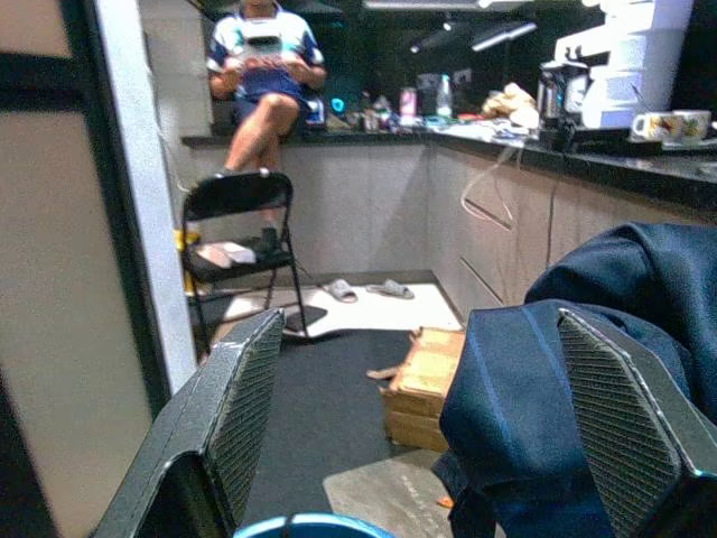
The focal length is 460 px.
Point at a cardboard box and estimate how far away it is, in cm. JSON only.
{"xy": [415, 397], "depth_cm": 122.7}
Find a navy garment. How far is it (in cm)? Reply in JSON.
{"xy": [513, 471], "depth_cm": 19.8}
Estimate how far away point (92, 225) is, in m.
0.91
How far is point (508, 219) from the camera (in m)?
1.43
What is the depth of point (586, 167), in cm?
99.5
